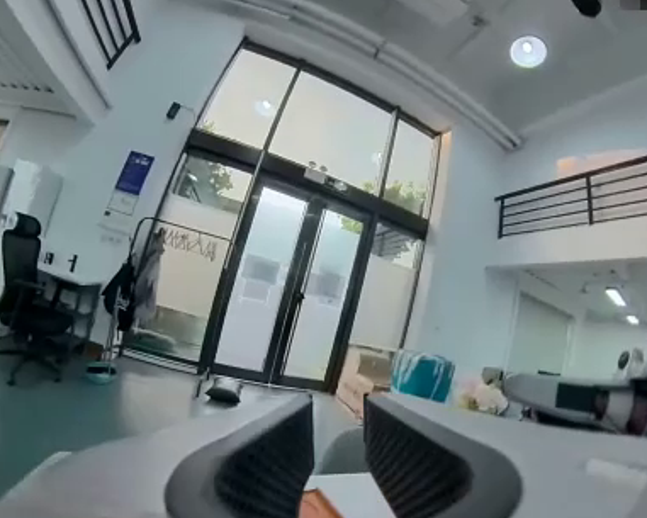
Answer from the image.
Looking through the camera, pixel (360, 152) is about 329.6 cm away.
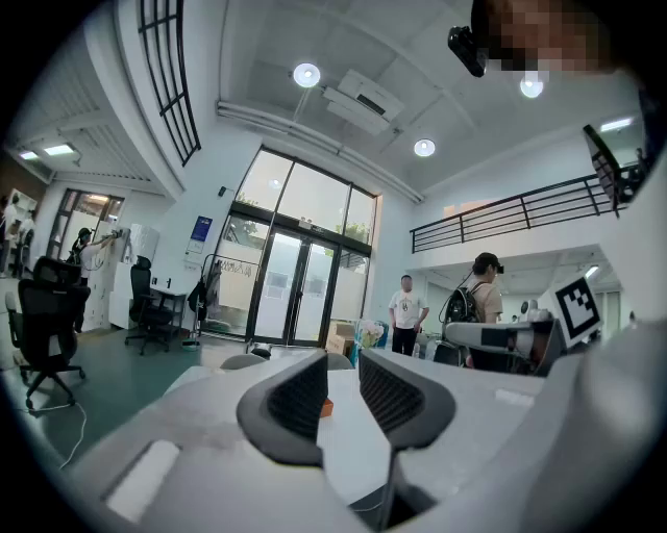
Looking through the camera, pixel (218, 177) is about 227.4 cm away.
